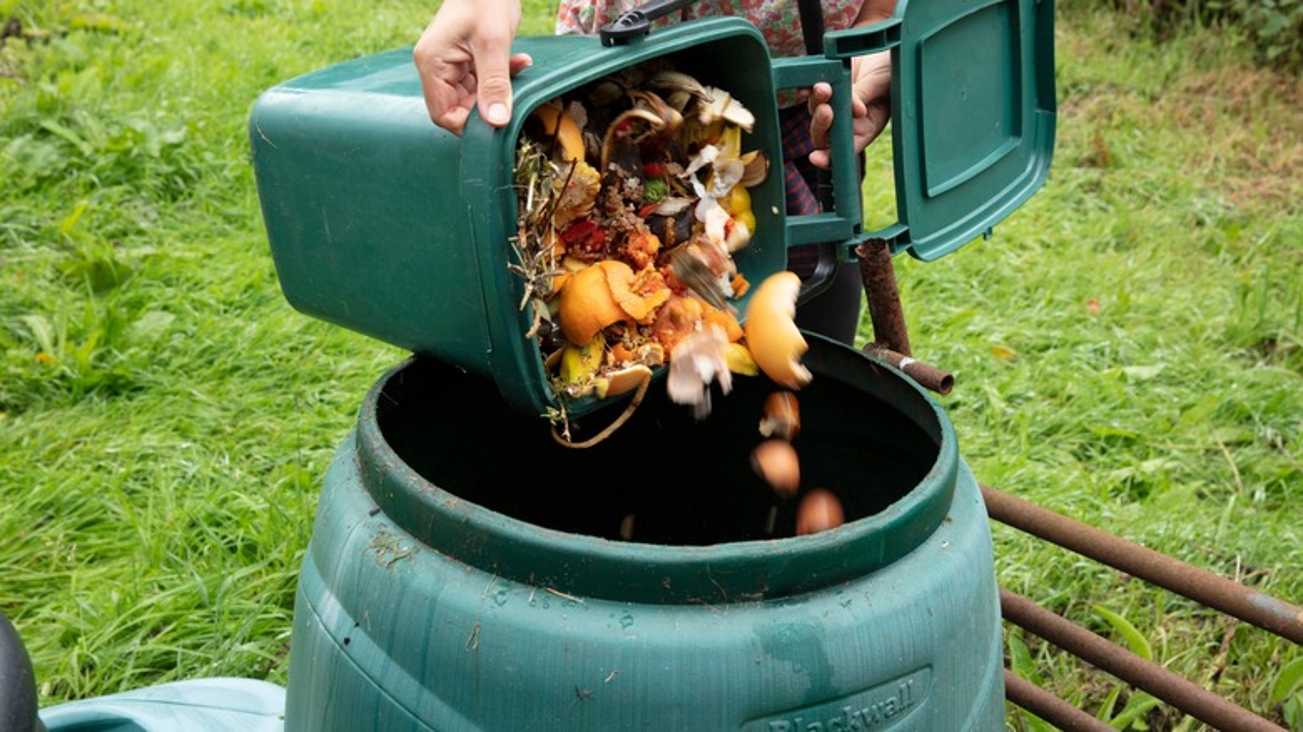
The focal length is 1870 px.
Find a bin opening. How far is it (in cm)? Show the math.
Position in the image: (662, 457)
Opposite edges: (391, 447), (937, 457)
Span in pixels = √((937 − 391)² + (457 − 447)²) = 546 px
Actual span ≈ 47.2 cm
Depth = focal length × actual span ÷ span in pixels = 1870 × 47.2 ÷ 546 = 161.7 cm
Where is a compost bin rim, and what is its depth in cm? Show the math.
Position in the image: (672, 560)
Opposite edges: (406, 530), (953, 495)
Span in pixels = √((953 − 406)² + (530 − 495)²) = 548 px
Actual span ≈ 35.9 cm
Depth = focal length × actual span ÷ span in pixels = 1870 × 35.9 ÷ 548 = 122.5 cm
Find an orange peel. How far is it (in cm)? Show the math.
Position in the image: (777, 331)
Opposite edges: (770, 274), (789, 388)
Span in pixels = √((789 − 770)² + (388 − 274)²) = 116 px
Actual span ≈ 8.8 cm
Depth = focal length × actual span ÷ span in pixels = 1870 × 8.8 ÷ 116 = 141.9 cm
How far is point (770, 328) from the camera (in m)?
1.424
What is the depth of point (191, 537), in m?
1.975
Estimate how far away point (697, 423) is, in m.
1.627
